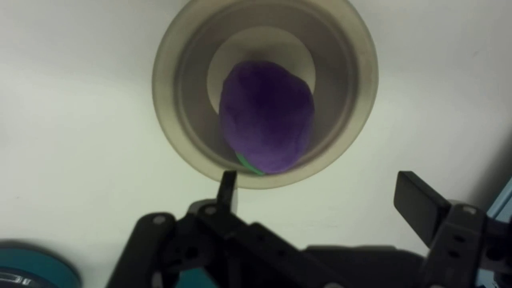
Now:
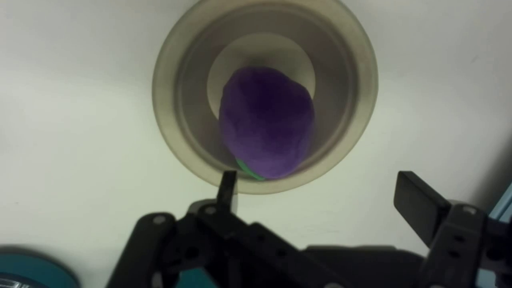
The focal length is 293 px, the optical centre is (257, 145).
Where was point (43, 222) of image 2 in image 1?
[43, 217]
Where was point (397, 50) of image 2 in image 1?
[397, 45]
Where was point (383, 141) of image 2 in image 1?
[383, 136]
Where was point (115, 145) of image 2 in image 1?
[114, 140]
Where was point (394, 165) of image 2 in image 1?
[393, 162]
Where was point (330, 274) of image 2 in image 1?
on the gripper
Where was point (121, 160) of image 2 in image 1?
[121, 155]
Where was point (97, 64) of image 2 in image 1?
[96, 58]
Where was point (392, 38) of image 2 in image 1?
[393, 33]
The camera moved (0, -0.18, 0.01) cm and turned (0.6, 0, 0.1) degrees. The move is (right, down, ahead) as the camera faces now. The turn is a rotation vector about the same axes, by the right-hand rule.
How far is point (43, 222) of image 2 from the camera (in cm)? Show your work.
Same point in image 1: (43, 217)
Lens distortion: small
With the camera's turn undone = (43, 217) rotated by (-0.6, 0, -0.1) degrees = (43, 221)
Disparity in y = 221 - 222 = -1 px, too small to triangulate
Depth by eye ≈ 27.8 cm
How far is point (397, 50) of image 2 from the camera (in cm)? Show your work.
Same point in image 1: (397, 45)
Lens distortion: small
With the camera's turn undone = (397, 45) rotated by (-0.6, 0, -0.1) degrees = (396, 48)
Disparity in y = 48 - 50 = -2 px, too small to triangulate
Depth by eye ≈ 24.1 cm
